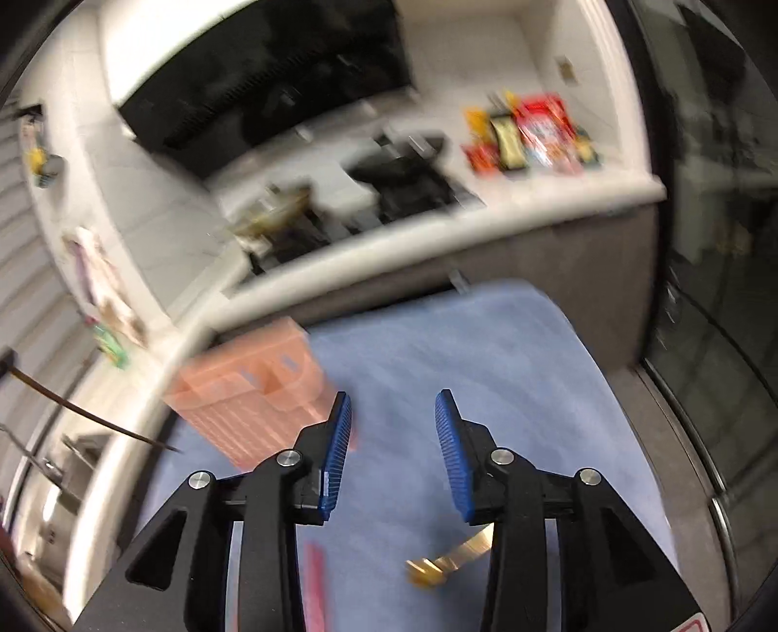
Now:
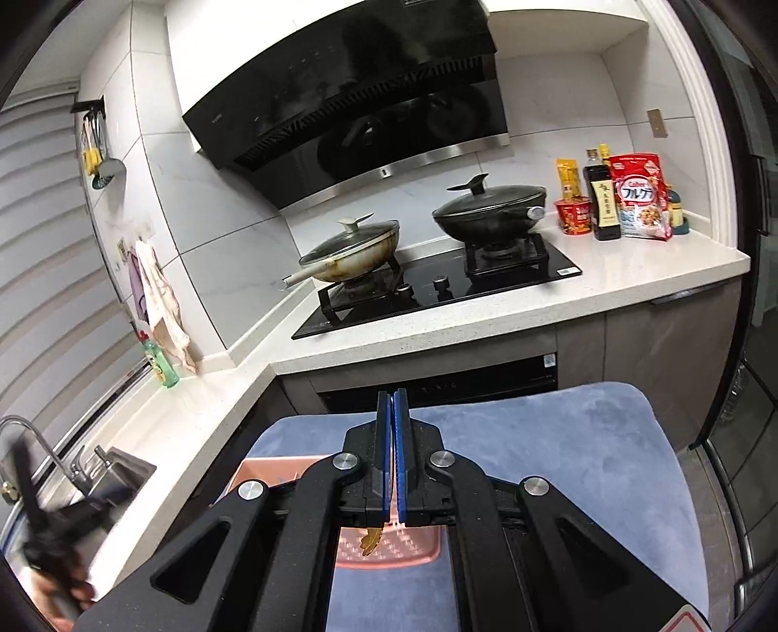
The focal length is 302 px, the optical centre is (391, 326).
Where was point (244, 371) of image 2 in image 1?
[185, 334]
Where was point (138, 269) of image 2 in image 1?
[83, 257]
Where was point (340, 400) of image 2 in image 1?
hidden
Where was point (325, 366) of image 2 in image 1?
[254, 316]
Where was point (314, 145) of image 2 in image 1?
[236, 118]
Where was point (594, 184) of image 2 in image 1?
[497, 125]
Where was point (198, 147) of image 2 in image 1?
[131, 134]
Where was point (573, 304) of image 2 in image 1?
[474, 232]
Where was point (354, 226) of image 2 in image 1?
[275, 189]
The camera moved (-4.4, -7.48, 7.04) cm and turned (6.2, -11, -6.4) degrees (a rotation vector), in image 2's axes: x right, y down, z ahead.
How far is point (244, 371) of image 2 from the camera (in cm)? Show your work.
Match in image 1: (185, 334)
Lens distortion: too large to triangulate
Depth by eye ~ 73.2 cm
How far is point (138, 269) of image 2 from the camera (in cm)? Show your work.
Match in image 1: (83, 257)
Lens distortion: too large to triangulate
Depth by eye ~ 65.8 cm
